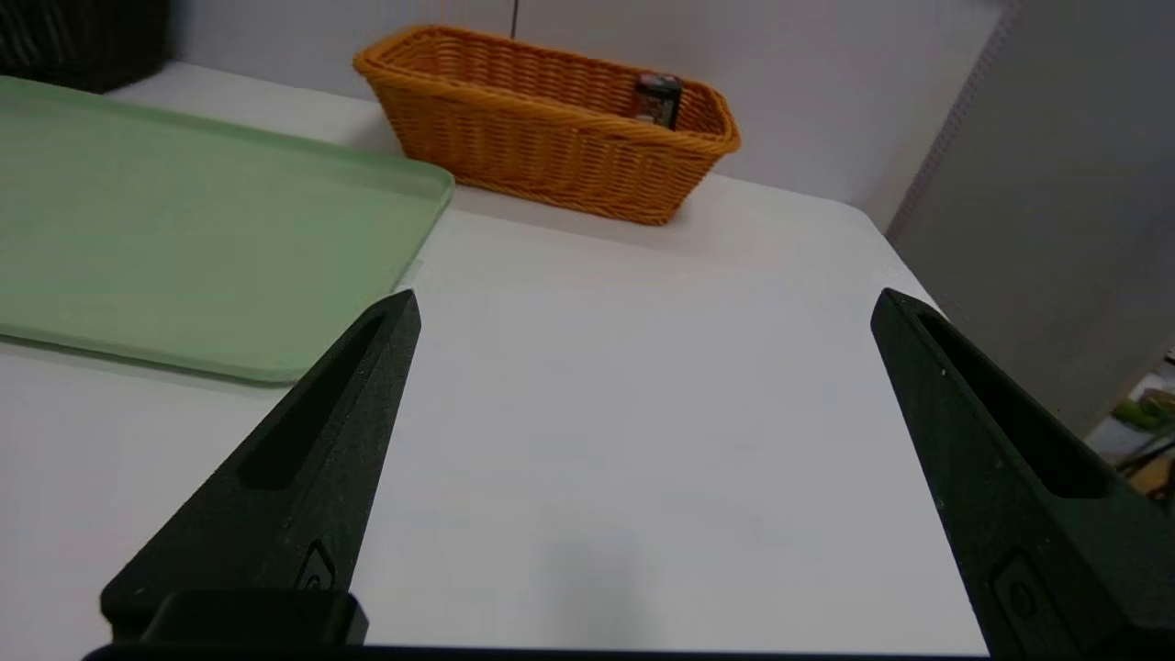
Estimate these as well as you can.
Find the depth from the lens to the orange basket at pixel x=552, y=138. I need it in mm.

Approximately 440 mm.

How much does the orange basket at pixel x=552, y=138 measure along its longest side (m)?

Approximately 0.265 m.

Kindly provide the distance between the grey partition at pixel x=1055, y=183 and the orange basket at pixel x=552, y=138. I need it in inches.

Approximately 24.1 in.

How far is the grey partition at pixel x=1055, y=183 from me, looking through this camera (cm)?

Approximately 67.9 cm.

